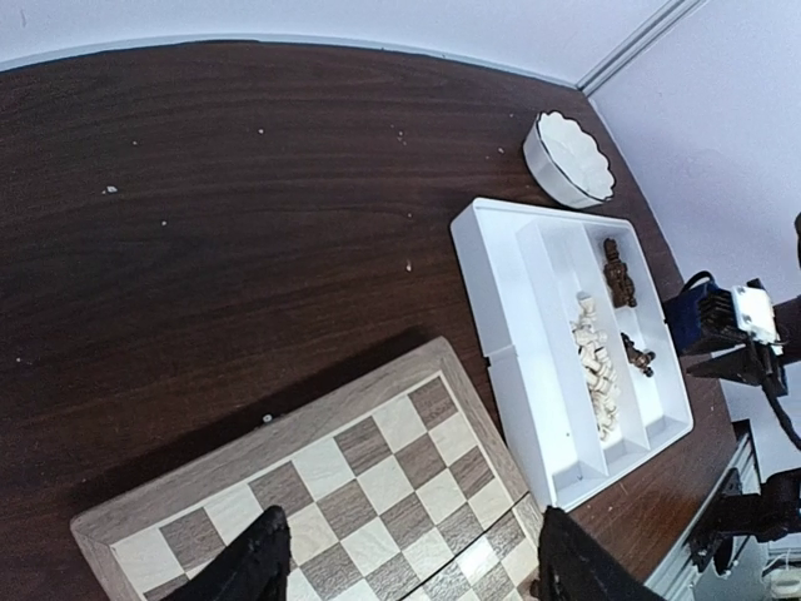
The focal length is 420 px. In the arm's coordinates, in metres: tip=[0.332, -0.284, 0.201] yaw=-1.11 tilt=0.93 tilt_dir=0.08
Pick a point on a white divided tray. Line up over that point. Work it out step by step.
White divided tray: at (527, 257)
Going straight down, the gripper lands at: (291, 501)
Error right in the picture ≈ 0.212 m
Error up in the picture ≈ 0.231 m
Picture right, in the arm's axes = (cos(yaw), sin(yaw)) = (cos(-1.11), sin(-1.11)) = (0.445, -0.896)
Picture up, in the arm's axes = (-sin(yaw), cos(yaw)) = (0.896, 0.445)
Move = error right * picture right + error up * picture up = 0.212 * (0.445, -0.896) + 0.231 * (0.896, 0.445) = (0.301, -0.087) m
New position = tip + move = (0.332, -0.284) + (0.301, -0.087) = (0.633, -0.371) m
Length of the move = sqrt(0.301^2 + (-0.087)^2) = 0.313 m
Lined up already (within 0.02 m)? 0.313 >= 0.02, so no
